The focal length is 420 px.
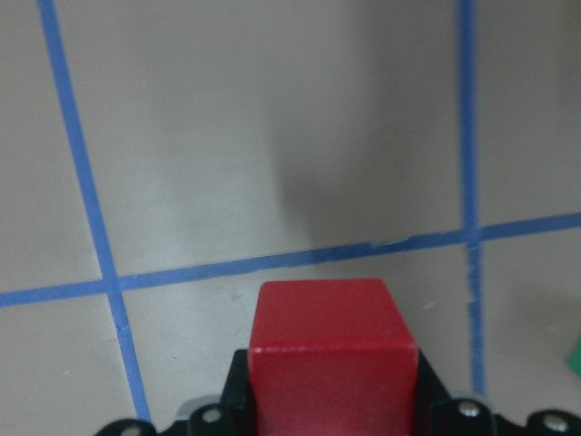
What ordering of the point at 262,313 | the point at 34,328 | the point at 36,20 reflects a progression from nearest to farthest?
the point at 262,313 < the point at 36,20 < the point at 34,328

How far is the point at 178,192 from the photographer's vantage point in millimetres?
282

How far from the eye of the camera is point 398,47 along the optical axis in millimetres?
272

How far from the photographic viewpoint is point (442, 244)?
0.961 feet

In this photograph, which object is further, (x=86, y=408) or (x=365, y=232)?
(x=86, y=408)

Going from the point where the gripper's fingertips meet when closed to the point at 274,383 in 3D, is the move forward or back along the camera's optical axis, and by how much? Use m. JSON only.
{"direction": "back", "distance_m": 0.028}

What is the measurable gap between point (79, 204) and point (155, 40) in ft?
0.397

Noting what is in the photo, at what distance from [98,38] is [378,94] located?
0.185 metres

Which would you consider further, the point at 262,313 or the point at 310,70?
the point at 310,70

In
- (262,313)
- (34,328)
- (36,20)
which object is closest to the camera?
(262,313)

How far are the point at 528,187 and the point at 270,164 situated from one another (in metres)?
0.178

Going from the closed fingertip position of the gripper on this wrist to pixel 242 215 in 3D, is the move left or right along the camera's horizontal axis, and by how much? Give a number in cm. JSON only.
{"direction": "left", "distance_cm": 4.7}

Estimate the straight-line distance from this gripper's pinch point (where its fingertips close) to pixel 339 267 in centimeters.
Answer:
13.8

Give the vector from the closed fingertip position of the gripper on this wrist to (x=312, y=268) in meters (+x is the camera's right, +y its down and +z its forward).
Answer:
(0.001, -0.022, 0.135)

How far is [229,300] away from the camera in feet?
0.970

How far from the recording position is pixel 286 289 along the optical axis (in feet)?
0.556

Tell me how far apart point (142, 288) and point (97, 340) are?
0.057m

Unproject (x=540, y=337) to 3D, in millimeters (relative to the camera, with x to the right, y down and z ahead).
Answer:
(180, 88, 306)

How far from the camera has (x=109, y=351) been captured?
1.013 feet

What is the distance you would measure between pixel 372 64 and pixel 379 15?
0.030 meters

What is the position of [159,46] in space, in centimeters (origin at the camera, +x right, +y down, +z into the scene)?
(-8.7, -10.9, 26.9)

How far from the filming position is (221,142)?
277mm

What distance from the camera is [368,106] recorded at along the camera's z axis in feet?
0.915

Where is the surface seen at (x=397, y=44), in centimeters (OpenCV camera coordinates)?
(6.6, -11.1, 27.1)

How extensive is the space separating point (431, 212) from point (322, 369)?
18.8cm

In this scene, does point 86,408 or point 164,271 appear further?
point 86,408

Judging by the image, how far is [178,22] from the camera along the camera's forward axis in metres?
0.268
